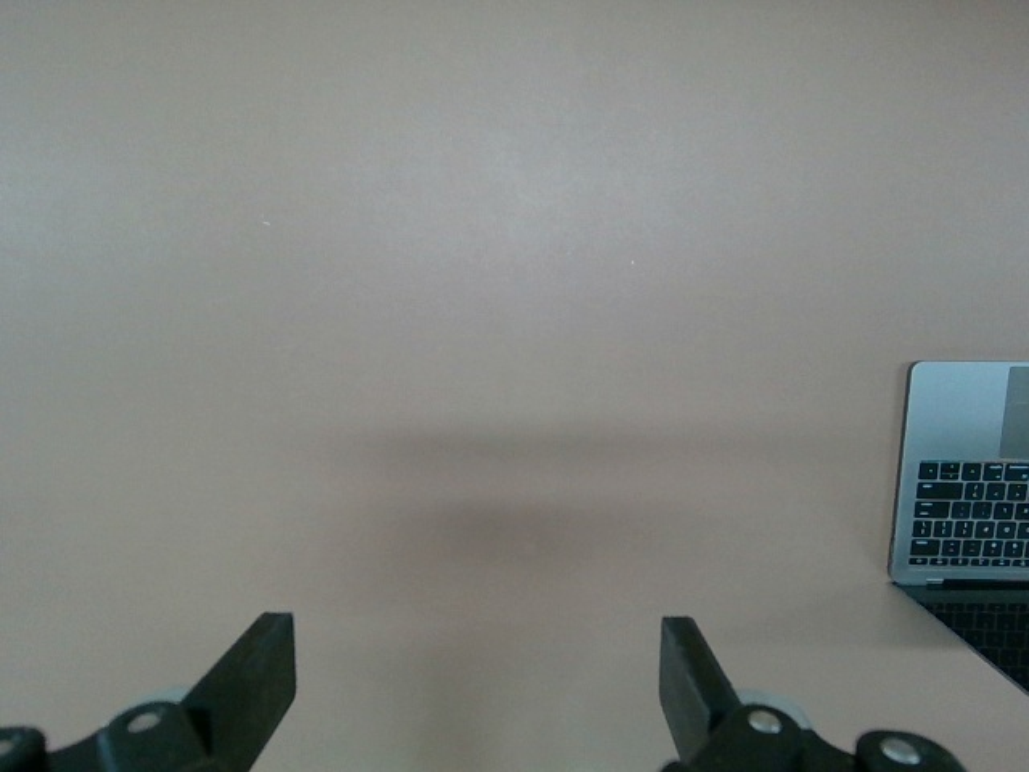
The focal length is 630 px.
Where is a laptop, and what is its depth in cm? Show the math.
Pixel: (959, 547)
Edge pixels: (959, 362), (959, 634)
Span in pixels = 634 - 362 = 272 px
Physical span ≈ 23.1 cm
Depth = focal length · physical span / span in pixels = 630 · 23.1 / 272 = 53.5 cm
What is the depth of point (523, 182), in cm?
54.0
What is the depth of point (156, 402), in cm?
58.4
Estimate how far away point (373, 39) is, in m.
0.53
